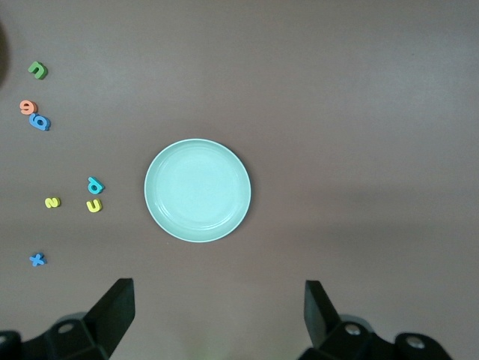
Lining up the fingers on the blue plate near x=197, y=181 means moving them 7.0 centimeters left and 1.3 centimeters up.
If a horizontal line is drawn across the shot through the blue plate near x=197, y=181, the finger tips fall below it.
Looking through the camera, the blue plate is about 55.5 centimeters away.
